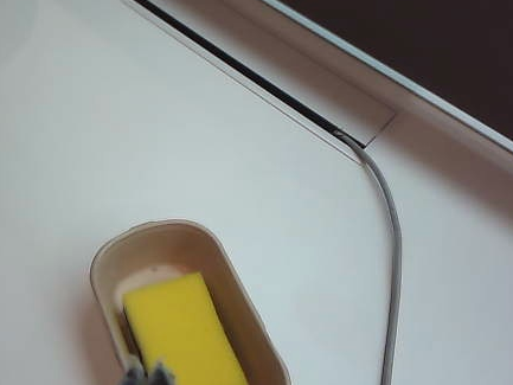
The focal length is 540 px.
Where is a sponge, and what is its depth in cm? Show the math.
Pixel: (171, 315)
Endpoints: (144, 362), (222, 328)
Span in pixels = sqrt((222 - 144)**2 + (362 - 328)**2) = 85 px
Real span ~ 6.5 cm
Depth = focal length * real span / span in pixels = 540 * 6.5 / 85 = 41.3 cm
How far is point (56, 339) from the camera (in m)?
0.444
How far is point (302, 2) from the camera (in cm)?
68.7
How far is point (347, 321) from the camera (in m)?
0.475
